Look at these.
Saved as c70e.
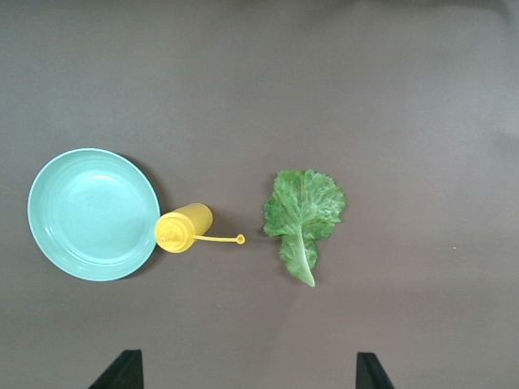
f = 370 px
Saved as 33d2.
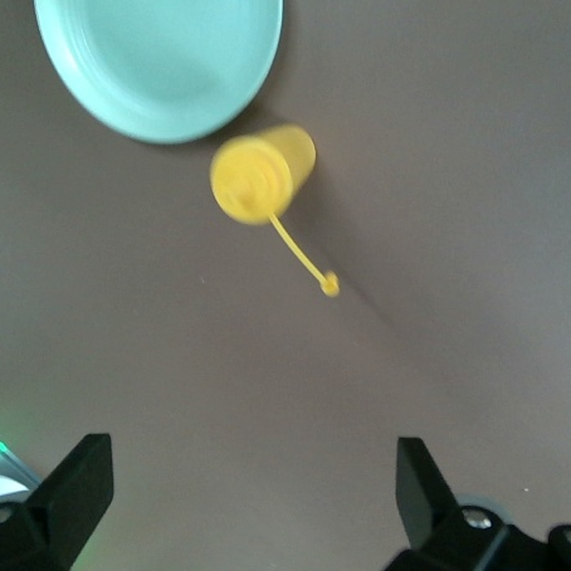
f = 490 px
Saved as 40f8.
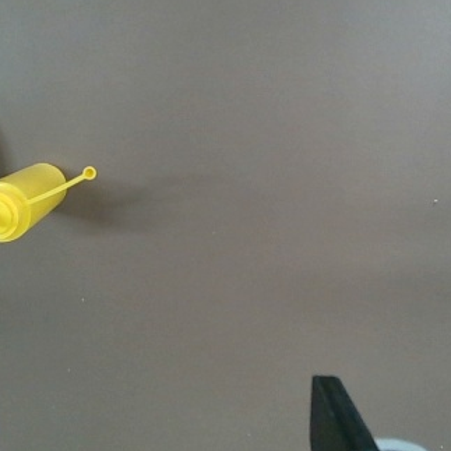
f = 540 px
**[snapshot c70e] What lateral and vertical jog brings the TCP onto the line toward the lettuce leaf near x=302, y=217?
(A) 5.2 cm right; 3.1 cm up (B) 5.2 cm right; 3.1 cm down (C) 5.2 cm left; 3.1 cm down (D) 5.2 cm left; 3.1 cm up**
A

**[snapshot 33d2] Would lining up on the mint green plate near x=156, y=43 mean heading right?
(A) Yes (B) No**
B

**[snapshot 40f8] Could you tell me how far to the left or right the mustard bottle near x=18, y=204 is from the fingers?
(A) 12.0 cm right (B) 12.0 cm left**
B

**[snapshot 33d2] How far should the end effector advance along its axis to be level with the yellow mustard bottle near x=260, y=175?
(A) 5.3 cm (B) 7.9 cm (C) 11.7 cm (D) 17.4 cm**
C

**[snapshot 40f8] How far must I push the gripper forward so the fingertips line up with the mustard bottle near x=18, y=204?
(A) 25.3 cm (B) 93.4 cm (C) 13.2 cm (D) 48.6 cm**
A

